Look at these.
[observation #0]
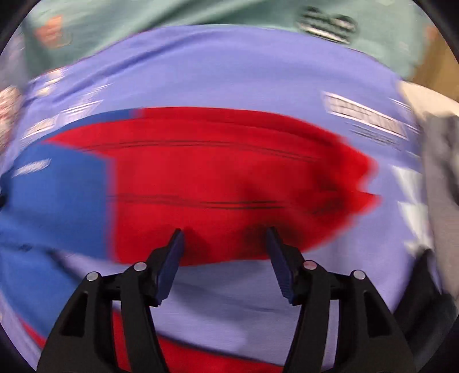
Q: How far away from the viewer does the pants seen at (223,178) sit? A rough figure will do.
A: 15 cm.
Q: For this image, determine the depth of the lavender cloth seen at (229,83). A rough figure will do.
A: 20 cm.
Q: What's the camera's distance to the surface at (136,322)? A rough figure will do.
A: 4 cm.
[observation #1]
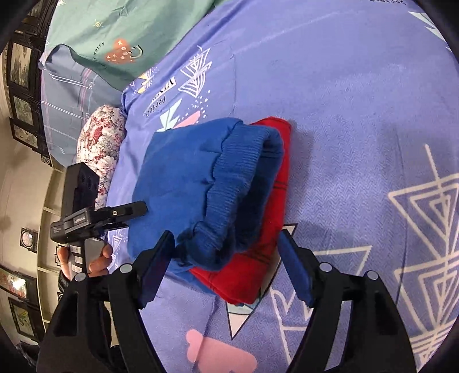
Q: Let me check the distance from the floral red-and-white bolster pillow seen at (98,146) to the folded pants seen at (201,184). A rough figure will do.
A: 72 cm.
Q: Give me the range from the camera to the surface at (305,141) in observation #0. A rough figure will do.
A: 16 cm.
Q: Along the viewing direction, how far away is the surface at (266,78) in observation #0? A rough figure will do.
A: 21 cm.
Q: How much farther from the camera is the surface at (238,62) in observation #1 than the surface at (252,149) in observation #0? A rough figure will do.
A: 9 cm.
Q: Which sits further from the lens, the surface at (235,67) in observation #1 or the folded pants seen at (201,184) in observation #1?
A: The surface at (235,67) in observation #1.
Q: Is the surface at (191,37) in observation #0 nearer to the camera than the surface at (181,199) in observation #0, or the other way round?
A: The surface at (181,199) in observation #0.
